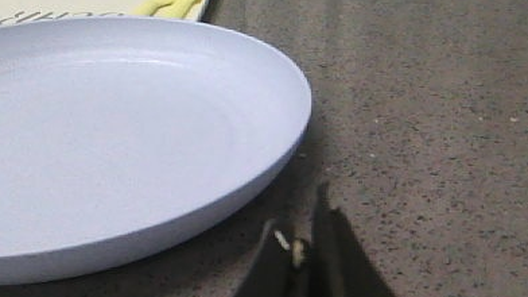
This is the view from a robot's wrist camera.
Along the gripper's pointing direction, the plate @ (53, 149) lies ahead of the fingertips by 0.186 metres.
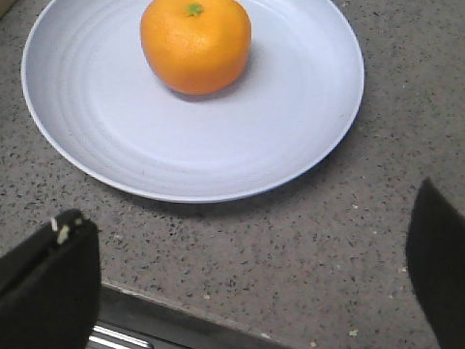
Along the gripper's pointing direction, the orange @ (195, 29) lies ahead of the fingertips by 0.195 metres.
